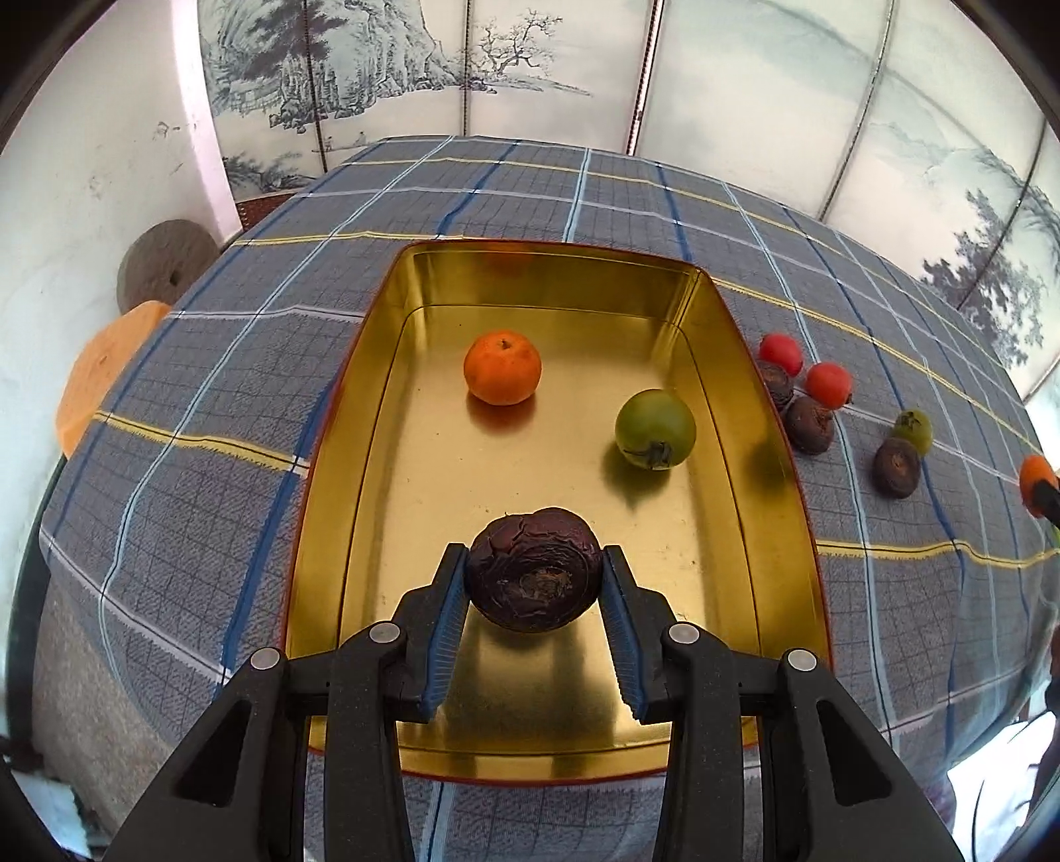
### To put the dark purple fruit at (535, 569) at the orange at (502, 363), which way in the frame must it move? Answer with up or down.
up

### Considering the gripper fingers open to 9 centimetres, is the orange at (502, 363) too wide to fit between them?
no

### In terms of distance from the camera, is the orange at (502, 363) closer or farther than the dark purple fruit at (535, 569)?
farther

### hey, quick one: if someone slid the dark purple fruit at (535, 569) over to the green fruit at (656, 423), would it be getting closer to the camera or farther from it?
farther

